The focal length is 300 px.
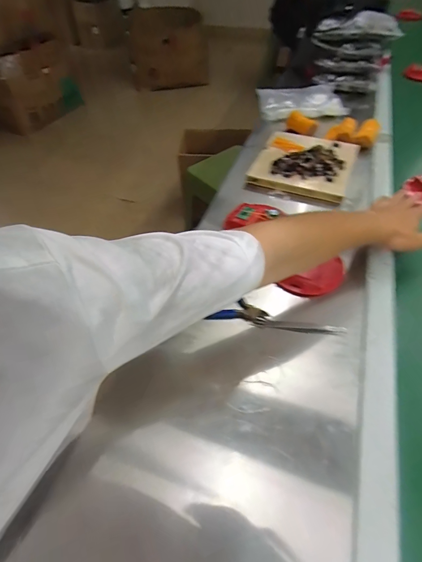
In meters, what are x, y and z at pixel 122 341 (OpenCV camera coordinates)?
(-0.066, 0.045, 0.224)

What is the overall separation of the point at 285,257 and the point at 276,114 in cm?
66.6

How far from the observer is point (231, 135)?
152.1cm

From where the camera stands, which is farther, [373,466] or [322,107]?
[322,107]

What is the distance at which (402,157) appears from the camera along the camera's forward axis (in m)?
1.19

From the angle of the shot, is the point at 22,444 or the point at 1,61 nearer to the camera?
the point at 22,444

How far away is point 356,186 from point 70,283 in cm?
58.8

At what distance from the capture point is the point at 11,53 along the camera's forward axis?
1782 millimetres

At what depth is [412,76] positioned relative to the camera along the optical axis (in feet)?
2.92

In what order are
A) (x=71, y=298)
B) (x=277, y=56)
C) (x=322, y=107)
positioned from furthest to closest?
1. (x=277, y=56)
2. (x=322, y=107)
3. (x=71, y=298)

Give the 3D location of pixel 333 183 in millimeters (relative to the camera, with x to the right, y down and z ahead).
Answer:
(250, -198, 610)

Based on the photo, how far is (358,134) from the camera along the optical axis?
0.70m

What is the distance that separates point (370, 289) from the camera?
45.8 cm

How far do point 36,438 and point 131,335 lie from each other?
0.10 m

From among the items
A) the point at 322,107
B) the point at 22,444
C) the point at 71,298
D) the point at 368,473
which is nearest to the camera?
the point at 71,298

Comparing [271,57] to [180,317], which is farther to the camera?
[271,57]

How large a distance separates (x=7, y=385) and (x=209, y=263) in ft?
0.52

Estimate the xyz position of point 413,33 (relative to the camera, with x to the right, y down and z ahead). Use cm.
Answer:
(82.5, -101.1, 122.2)

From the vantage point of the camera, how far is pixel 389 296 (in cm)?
44.7

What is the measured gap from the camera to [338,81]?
865 mm

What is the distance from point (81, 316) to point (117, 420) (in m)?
0.28

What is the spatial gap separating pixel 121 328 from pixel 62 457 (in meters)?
0.27

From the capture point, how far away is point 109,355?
225 millimetres
